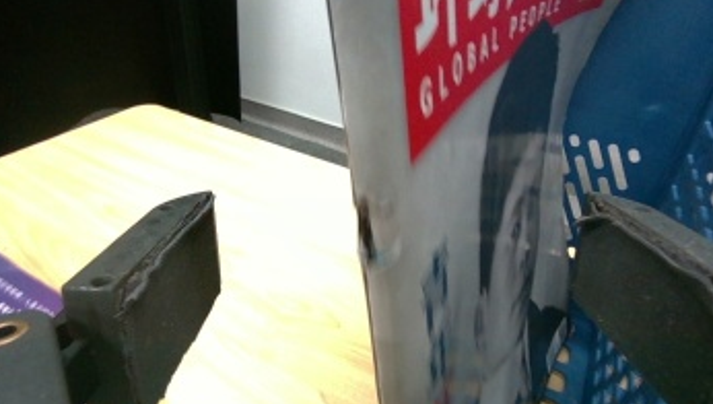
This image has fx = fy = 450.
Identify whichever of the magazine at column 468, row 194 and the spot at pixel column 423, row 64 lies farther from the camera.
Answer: Farther: the magazine at column 468, row 194
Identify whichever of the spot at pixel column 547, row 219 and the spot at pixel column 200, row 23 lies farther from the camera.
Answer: Farther: the spot at pixel column 200, row 23
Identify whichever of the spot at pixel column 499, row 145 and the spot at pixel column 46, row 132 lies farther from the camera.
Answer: Farther: the spot at pixel column 46, row 132
